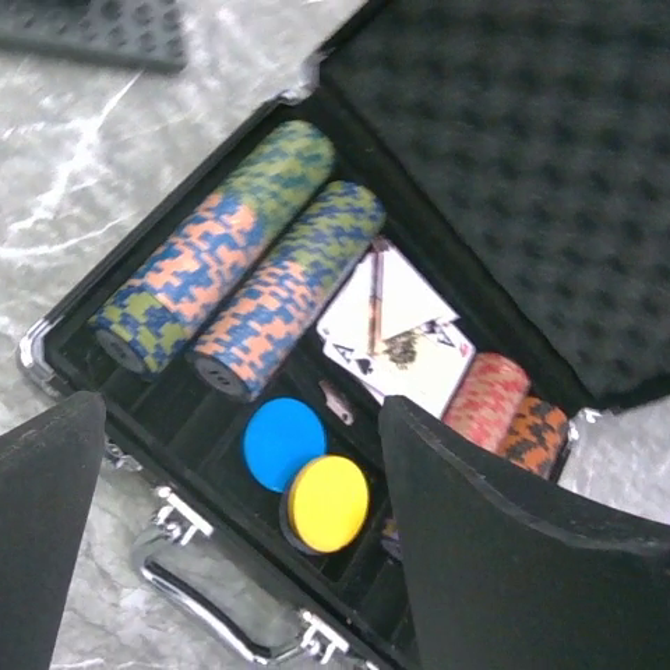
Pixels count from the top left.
[request] How far is the blue disc at pixel x=286, y=433 from where the picture was taken in cm? Digits only.
[reply] 33
[request] In this picture, how far from the camera is the case handle at pixel x=179, y=524 in cm? Digits only.
[reply] 27
[request] The case handle at pixel x=179, y=524 from the yellow disc at pixel x=327, y=494, distance in cm? Digits only.
[reply] 9
[request] From this photo, how wide is the blue disc at pixel x=286, y=433 in cm? Digits only.
[reply] 5
